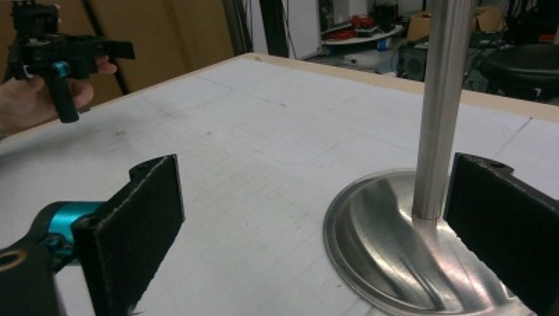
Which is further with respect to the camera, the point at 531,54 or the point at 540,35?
the point at 540,35

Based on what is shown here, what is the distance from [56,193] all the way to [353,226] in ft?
1.10

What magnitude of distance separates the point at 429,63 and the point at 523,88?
103.6 cm

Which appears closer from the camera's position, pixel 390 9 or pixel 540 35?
pixel 540 35

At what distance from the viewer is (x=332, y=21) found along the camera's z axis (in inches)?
112.04

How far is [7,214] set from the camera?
0.33 m

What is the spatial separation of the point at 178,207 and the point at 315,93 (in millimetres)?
407

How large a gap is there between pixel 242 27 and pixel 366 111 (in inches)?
55.39

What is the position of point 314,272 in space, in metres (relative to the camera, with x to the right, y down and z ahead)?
(0.024, 0.078, 0.204)

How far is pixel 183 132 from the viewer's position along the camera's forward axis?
1.413 ft

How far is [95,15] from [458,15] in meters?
1.54

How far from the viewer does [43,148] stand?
462mm

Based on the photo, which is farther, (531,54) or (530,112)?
(531,54)

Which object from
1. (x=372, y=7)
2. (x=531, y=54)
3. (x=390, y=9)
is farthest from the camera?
(x=372, y=7)

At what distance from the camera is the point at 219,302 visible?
19.7 cm

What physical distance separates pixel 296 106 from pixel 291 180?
180mm

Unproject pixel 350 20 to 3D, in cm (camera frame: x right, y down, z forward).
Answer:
(64.9, -126.6, 274.3)

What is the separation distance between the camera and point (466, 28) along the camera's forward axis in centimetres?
14.2

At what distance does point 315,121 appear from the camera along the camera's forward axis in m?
0.39

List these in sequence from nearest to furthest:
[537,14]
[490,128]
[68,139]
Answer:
[490,128]
[68,139]
[537,14]

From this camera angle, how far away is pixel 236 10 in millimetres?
1568

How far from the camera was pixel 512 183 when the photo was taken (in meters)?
0.07

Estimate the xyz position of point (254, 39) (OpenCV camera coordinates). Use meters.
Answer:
(-0.143, -0.681, 1.724)
